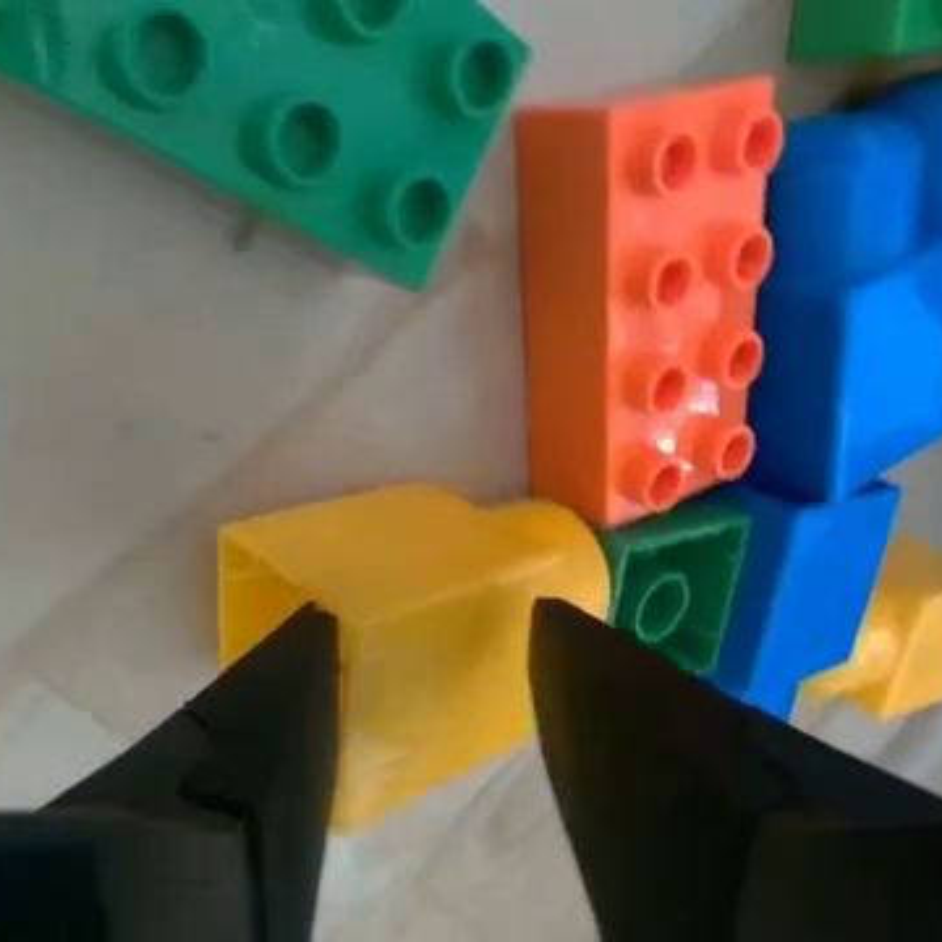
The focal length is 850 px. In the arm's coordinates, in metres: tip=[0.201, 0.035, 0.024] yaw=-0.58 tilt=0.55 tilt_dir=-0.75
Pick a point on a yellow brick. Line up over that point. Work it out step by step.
Yellow brick: at (383, 616)
Going straight down, the gripper lands at: (428, 627)
Error right in the image ≈ -0.010 m
Error up in the image ≈ 0.009 m
Image right, in the arm's axes = (cos(yaw), sin(yaw)) = (cos(-0.58), sin(-0.58)) = (0.836, -0.548)
Image up, in the arm's axes = (-sin(yaw), cos(yaw)) = (0.548, 0.836)
Move = error right × image right + error up × image up = -0.010 × (0.836, -0.548) + 0.009 × (0.548, 0.836) = (-0.003, 0.013) m
Goal = tip + move = (0.201, 0.035) + (-0.003, 0.013) = (0.198, 0.048) m
Distance to move = √((-0.003)² + 0.013²) = 0.013 m
Lined up already (within 0.02 m)? 0.013 < 0.02, so yes
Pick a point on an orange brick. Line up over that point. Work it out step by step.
Orange brick: at (655, 289)
Going straight down, the gripper lands at: (428, 627)
Error right in the image ≈ 0.041 m
Error up in the image ≈ 0.038 m
Image right, in the arm's axes = (cos(yaw), sin(yaw)) = (cos(-0.58), sin(-0.58)) = (0.836, -0.548)
Image up, in the arm's axes = (-sin(yaw), cos(yaw)) = (0.548, 0.836)
Move = error right × image right + error up × image up = 0.041 × (0.836, -0.548) + 0.038 × (0.548, 0.836) = (0.055, 0.009) m
Goal = tip + move = (0.201, 0.035) + (0.055, 0.009) = (0.256, 0.044) m
Distance to move = √(0.055² + 0.009²) = 0.056 m
Lined up already (within 0.02 m)? 0.056 ≥ 0.02, so no
